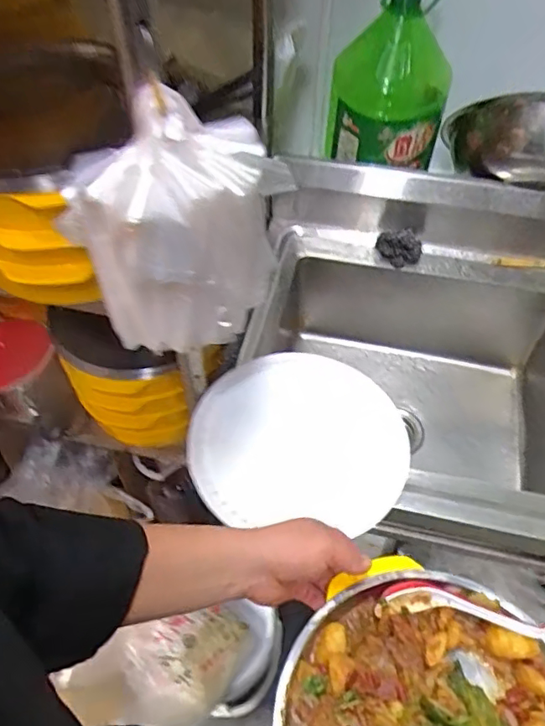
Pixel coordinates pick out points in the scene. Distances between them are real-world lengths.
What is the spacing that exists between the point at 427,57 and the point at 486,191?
10.21 inches

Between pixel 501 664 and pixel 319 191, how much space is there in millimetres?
839

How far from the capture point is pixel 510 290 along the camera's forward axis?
108.8cm

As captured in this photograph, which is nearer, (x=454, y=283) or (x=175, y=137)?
(x=175, y=137)

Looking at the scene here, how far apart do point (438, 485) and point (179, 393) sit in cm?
44.4

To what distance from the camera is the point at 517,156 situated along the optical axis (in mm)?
1000

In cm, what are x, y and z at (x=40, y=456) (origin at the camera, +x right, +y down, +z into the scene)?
(-48.4, 19.5, 117.7)

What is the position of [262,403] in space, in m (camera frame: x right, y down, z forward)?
(-0.017, 0.065, 0.906)

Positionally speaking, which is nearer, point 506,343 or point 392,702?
point 392,702

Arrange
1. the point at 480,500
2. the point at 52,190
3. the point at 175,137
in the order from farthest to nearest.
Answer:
the point at 480,500, the point at 52,190, the point at 175,137

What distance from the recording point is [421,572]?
23.29 inches

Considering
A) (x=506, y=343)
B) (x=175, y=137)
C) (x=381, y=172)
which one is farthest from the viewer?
(x=506, y=343)

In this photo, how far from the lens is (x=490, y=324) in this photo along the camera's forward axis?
1.150m

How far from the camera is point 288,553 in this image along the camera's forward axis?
1.694ft

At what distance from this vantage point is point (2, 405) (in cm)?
113.3

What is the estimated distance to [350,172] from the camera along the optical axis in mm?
1084

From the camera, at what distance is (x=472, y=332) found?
117.8 centimetres

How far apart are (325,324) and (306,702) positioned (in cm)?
83.8

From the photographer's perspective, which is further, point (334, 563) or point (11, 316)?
point (11, 316)

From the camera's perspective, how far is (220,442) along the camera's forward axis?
0.881 metres

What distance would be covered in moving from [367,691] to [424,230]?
2.827ft

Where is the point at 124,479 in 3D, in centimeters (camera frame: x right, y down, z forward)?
(-32.0, 25.1, 122.0)

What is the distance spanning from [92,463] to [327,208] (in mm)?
727
